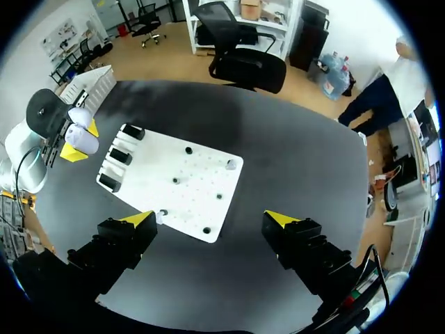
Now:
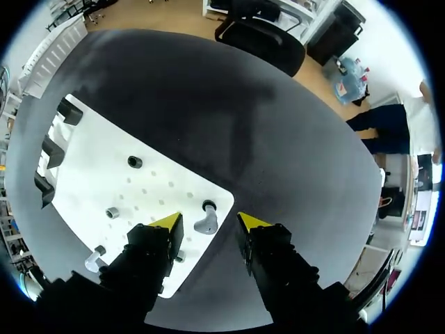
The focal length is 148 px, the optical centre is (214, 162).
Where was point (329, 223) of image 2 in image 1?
[315, 172]
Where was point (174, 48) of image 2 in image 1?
[193, 91]
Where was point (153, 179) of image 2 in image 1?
[200, 157]
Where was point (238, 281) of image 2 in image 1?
[261, 218]
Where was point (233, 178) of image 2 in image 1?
[241, 151]
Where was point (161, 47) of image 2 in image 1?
[184, 91]
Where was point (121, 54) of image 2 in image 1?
[158, 97]
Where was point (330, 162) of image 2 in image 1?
[301, 134]
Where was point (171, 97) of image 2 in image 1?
[200, 118]
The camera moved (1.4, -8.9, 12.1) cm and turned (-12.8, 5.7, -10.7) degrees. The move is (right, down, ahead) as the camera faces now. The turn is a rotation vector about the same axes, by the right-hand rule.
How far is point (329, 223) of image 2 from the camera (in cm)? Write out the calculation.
In image 1: (315, 172)
Lens distortion: too large to triangulate
Estimated depth ≈ 15.0 cm
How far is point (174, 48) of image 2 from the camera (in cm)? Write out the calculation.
In image 1: (193, 91)
Lens distortion: too large to triangulate
Estimated depth ≈ 15.8 cm
